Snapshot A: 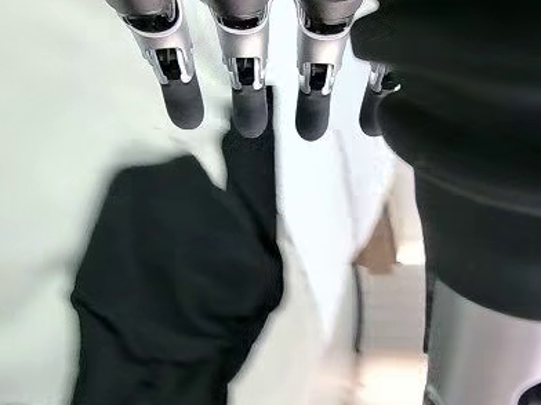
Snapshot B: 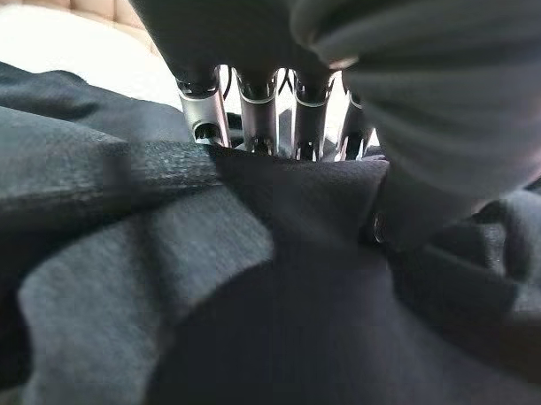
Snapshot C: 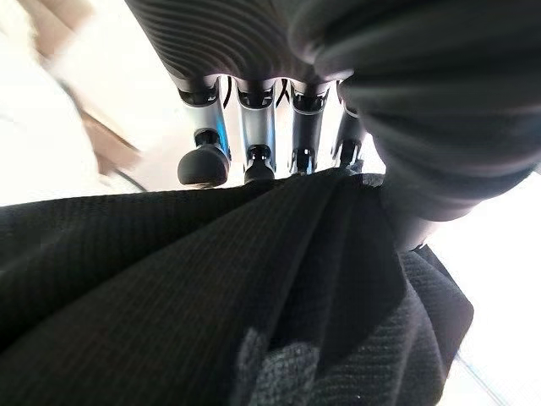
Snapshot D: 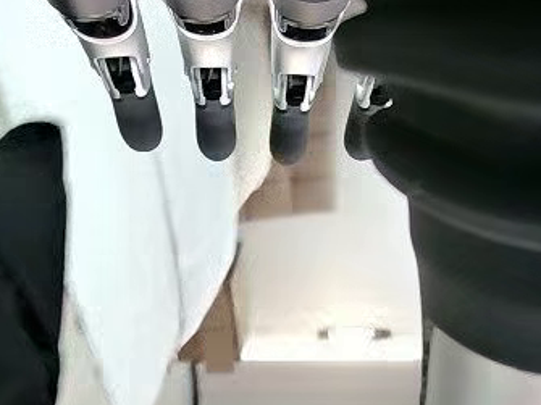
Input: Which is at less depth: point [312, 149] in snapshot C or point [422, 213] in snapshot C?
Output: Point [422, 213] in snapshot C, by the look of it.
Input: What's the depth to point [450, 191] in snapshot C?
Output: The depth is 2.5 inches.
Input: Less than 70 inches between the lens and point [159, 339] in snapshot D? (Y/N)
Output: Y
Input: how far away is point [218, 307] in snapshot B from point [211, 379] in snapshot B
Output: 0.6 inches
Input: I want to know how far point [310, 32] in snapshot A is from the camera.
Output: It's roughly 5.4 inches from the lens.
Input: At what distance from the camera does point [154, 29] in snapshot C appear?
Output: I'd say 2.8 inches.
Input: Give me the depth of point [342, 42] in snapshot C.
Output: 2.1 inches or so.
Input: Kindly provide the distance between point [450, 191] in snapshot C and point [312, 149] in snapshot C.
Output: I'd say 3.7 inches.
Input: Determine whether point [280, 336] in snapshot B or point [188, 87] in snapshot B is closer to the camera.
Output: Point [280, 336] in snapshot B sits closer.
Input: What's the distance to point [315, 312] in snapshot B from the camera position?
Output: Its depth is about 2.9 inches.
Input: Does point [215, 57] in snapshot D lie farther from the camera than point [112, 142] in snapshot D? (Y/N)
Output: N
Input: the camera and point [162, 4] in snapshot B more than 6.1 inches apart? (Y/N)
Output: N
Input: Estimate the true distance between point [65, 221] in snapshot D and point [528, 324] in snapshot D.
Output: Just about 22.5 inches.
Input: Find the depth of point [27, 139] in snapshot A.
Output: That's 12.8 inches.
